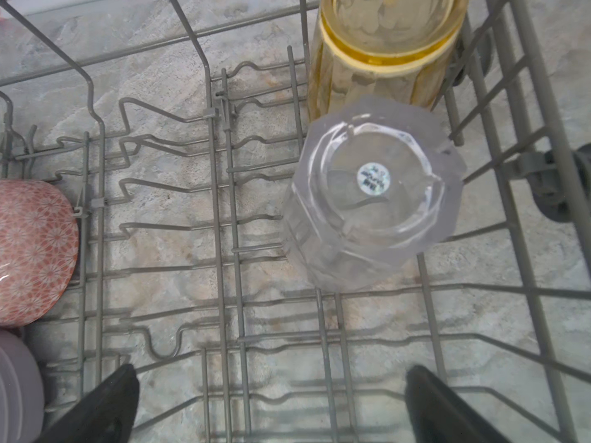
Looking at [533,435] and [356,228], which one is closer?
[356,228]

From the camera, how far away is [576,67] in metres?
0.215

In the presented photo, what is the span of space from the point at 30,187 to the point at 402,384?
306mm

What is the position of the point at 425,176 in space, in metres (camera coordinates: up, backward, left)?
(0.016, -0.114, -0.050)

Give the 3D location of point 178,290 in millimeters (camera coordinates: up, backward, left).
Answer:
(-51, -210, 92)

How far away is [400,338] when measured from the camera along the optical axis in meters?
0.193

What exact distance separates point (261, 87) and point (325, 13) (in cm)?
11.3

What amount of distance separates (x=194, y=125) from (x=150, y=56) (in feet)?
0.275

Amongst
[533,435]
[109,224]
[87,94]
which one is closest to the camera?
[533,435]

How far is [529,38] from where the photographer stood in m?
0.119

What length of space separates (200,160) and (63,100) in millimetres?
157

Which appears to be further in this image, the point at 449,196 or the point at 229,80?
the point at 229,80

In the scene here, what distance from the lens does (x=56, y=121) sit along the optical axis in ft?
0.802

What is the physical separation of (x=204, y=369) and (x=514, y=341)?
8.10 inches

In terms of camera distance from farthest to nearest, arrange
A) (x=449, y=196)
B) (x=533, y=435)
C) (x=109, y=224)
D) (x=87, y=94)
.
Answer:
(x=87, y=94) > (x=109, y=224) > (x=533, y=435) > (x=449, y=196)

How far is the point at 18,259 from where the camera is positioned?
0.177 m

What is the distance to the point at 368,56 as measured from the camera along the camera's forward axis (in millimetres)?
122

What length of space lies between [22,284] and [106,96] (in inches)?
6.46

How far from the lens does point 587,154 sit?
120 mm

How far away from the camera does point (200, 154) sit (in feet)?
0.723

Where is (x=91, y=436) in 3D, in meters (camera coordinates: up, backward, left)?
(-0.046, -0.059, 0.047)

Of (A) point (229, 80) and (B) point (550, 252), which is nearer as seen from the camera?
(B) point (550, 252)

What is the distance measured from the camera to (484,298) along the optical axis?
195mm
